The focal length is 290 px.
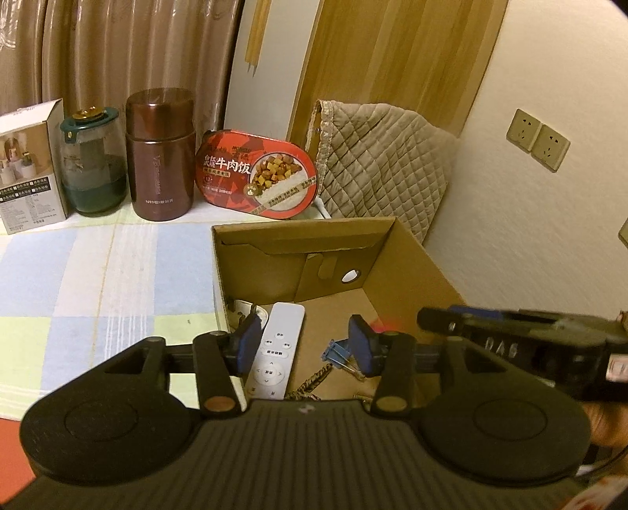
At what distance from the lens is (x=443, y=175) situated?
0.69m

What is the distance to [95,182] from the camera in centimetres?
36.3

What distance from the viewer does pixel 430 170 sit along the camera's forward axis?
26.19 inches

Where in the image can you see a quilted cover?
[384, 157]

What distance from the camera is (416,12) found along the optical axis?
1.407ft

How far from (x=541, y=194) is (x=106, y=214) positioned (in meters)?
0.91

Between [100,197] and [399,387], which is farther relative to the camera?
[100,197]

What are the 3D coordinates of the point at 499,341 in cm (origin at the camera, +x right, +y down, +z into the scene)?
(10.7, 5.1, 13.2)

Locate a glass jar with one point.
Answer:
(94,165)

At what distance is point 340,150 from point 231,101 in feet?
2.46

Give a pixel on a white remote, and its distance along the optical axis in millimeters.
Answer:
(276, 349), 295 millimeters

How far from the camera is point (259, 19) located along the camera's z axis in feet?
2.11

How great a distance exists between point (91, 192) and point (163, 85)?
0.91 metres

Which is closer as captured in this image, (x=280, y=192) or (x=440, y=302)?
(x=440, y=302)

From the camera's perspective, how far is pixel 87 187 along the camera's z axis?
358 mm

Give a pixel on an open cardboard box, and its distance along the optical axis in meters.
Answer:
(302,228), 0.290 meters

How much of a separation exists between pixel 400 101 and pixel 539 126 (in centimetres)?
36.1

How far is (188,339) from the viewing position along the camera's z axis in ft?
0.99

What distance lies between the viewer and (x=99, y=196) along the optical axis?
1.251 ft

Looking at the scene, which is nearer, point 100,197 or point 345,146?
point 100,197

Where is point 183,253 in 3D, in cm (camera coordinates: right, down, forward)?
(-17.7, 0.5, 39.4)

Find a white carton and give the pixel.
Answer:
(31, 165)

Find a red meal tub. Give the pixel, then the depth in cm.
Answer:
[257,177], 46.2 cm
